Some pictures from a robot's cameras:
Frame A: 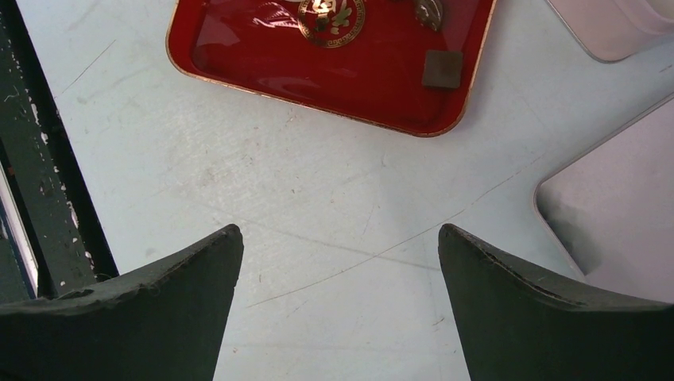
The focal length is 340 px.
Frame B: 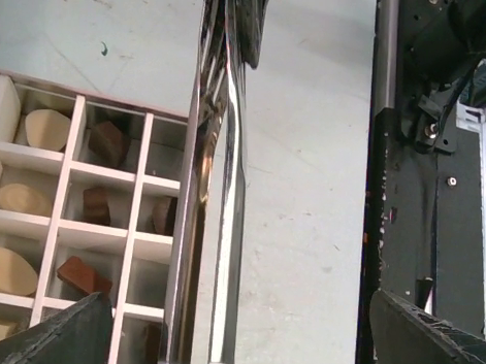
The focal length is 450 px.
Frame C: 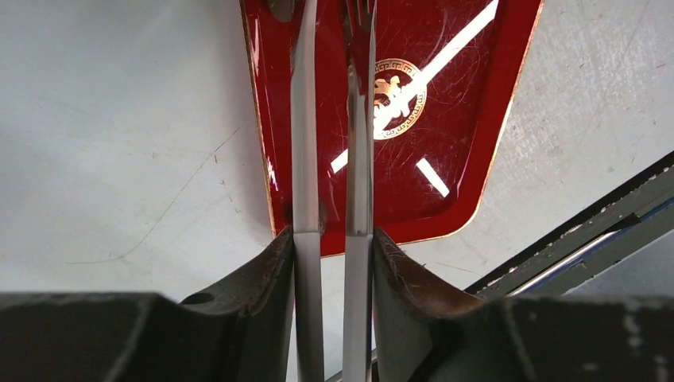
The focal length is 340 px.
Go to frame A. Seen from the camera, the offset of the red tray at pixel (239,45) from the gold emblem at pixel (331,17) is 8 cm left, 2 cm down and 1 cm forward.
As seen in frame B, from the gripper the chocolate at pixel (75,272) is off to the left.
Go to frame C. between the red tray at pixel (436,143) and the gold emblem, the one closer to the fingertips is the gold emblem.
